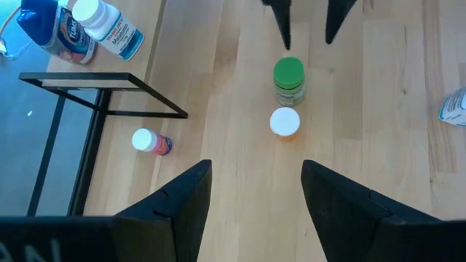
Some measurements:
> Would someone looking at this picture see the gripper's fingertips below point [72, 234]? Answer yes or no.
No.
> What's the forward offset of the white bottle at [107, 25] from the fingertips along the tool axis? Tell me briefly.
About 22.9 cm along the axis.
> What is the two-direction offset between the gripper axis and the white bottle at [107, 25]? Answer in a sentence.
Move the gripper 17.4 cm to the left and 8.2 cm up.
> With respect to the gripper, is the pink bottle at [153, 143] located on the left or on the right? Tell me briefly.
The pink bottle at [153, 143]? left.
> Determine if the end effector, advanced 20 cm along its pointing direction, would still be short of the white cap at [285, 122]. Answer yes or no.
Yes.
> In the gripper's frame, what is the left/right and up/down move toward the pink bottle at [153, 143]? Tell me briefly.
Move 15.2 cm to the left and 9.9 cm down.
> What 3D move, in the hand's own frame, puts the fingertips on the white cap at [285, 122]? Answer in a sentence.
Move the gripper 6.7 cm to the right, 5.4 cm down and 25.3 cm forward.
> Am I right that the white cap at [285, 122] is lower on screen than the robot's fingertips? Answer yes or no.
No.
